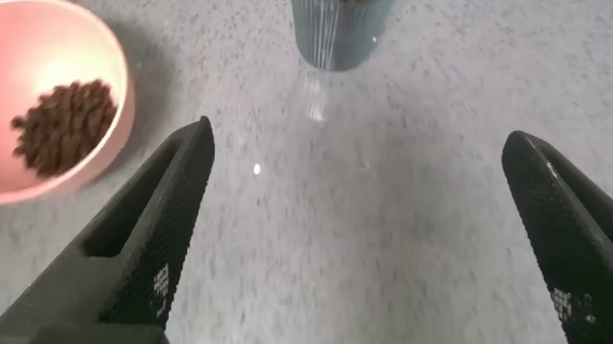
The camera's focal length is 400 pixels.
Prompt: depth of pixel (67, 179) relative to pixel (131, 204), how much more
A: 4 centimeters
B: 33 centimeters
C: 8 centimeters
D: 16 centimeters
Response: D

Prompt: How far apart are pixel (454, 285) and pixel (453, 67) in real space, point to point?
A: 19 centimeters
B: 9 centimeters
Response: A

Prompt: Check which of pixel (453, 67) and pixel (454, 285) is farther from the camera.
A: pixel (454, 285)
B: pixel (453, 67)
Response: B

Prompt: From the camera, how far is pixel (464, 192)?
A: 33 centimeters
B: 59 centimeters
Response: A

Prompt: I want to know how far pixel (292, 133) is from the camera.
A: 74 centimeters
B: 34 centimeters
Response: B

Prompt: Pixel (205, 109) — depth?
A: 61 centimeters
B: 34 centimeters
C: 19 centimeters
D: 11 centimeters
Response: B

Prompt: Measure how far pixel (464, 192) and pixel (67, 179) are from each other.
A: 29 centimeters
B: 15 centimeters
Response: A

